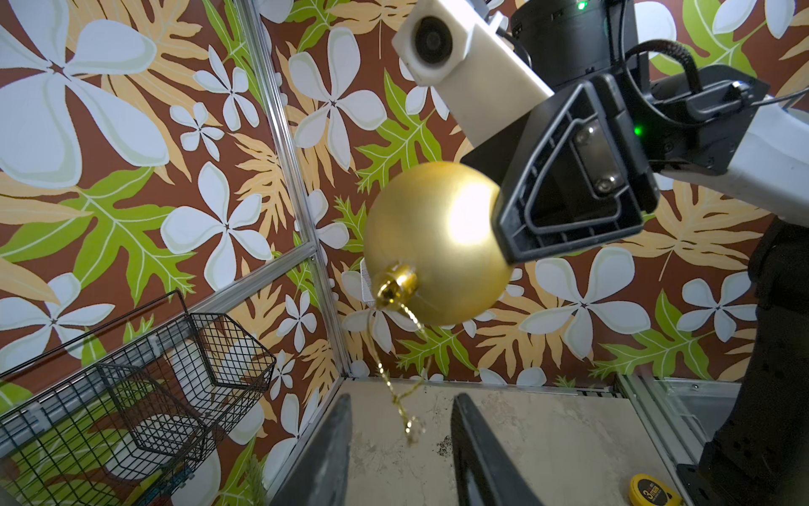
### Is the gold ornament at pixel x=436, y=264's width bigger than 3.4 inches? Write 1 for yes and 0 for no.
0

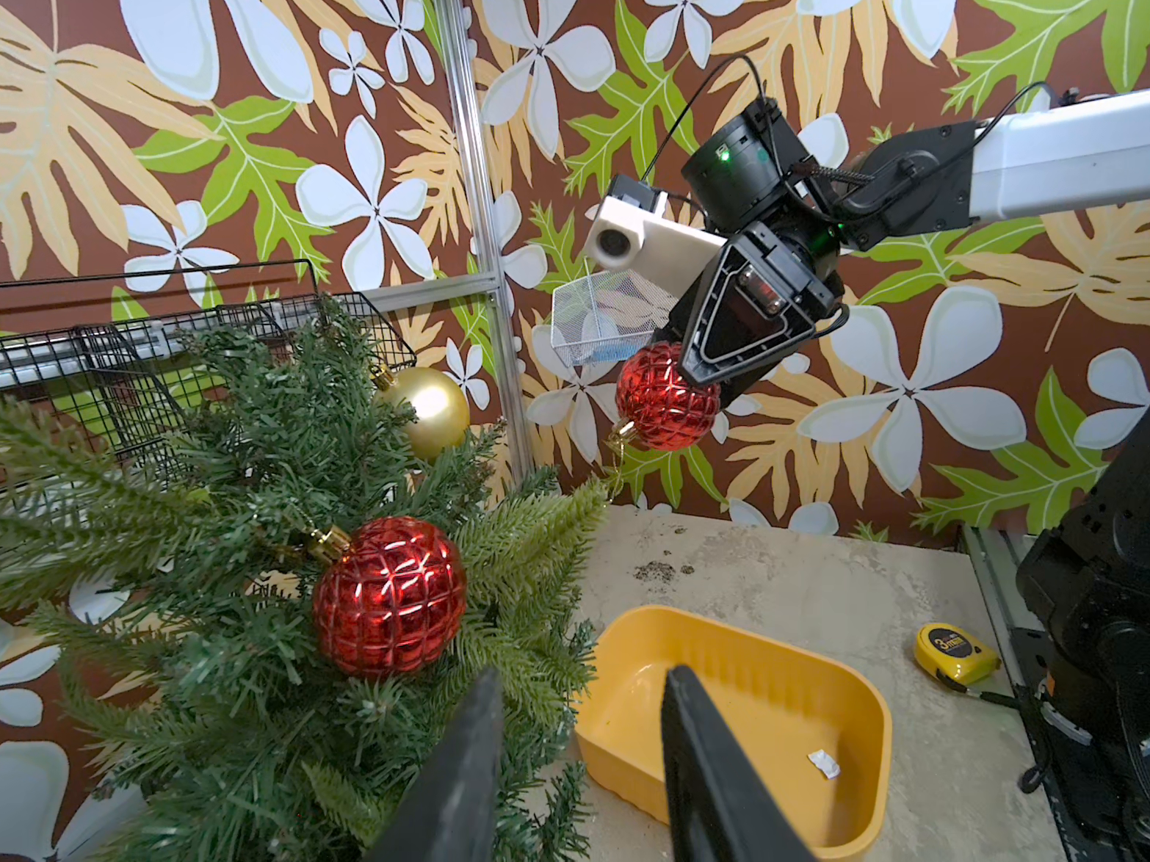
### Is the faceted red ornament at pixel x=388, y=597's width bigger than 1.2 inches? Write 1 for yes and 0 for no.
1

